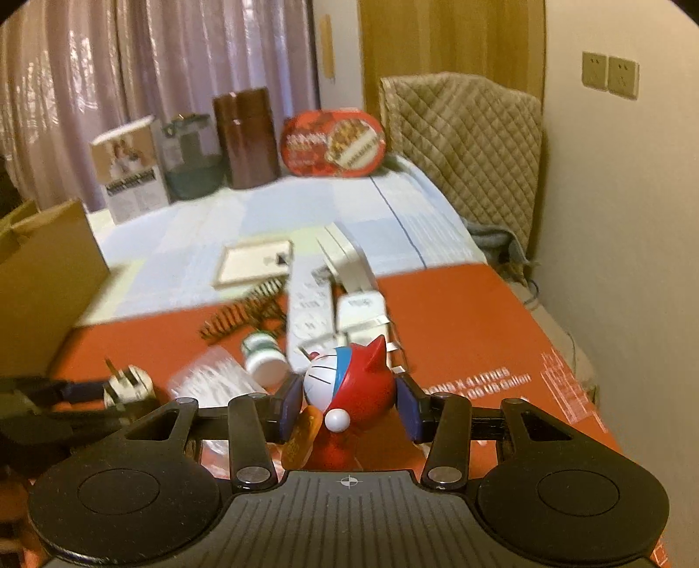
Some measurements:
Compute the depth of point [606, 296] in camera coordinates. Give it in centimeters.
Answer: 61
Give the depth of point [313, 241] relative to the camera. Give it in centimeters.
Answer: 41
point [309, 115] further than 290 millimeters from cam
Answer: Yes.
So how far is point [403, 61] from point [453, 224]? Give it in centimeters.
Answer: 43
